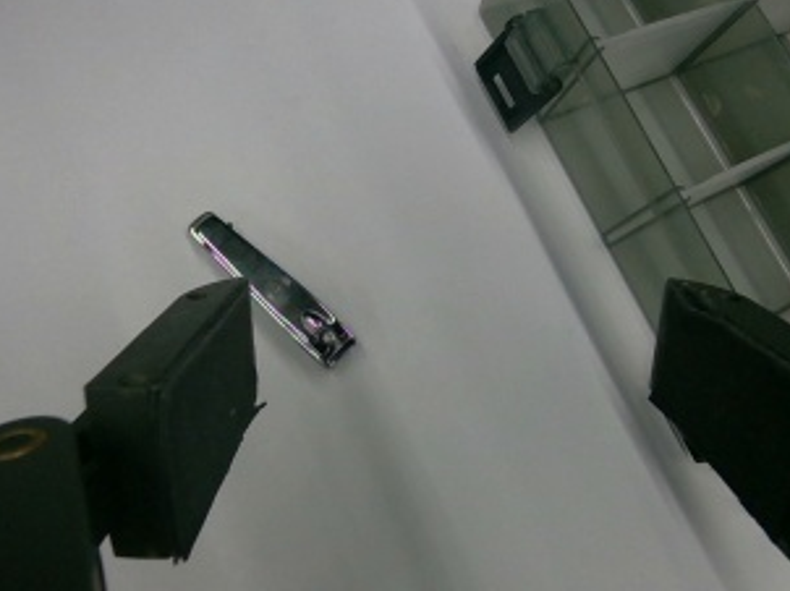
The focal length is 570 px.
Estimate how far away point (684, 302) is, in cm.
8.9
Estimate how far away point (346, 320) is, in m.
0.17
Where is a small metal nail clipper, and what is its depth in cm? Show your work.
Pixel: (273, 288)
Endpoints: (201, 214), (342, 354)
Size in pixels = √((342 − 201)² + (354 − 214)²) = 199 px
Physical size ≈ 5.8 cm
Distance from the camera = focal length × physical size ÷ size in pixels = 570 × 5.8 ÷ 199 = 16.6 cm
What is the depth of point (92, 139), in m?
0.17
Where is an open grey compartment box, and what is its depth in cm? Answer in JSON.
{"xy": [767, 132], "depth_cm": 19.1}
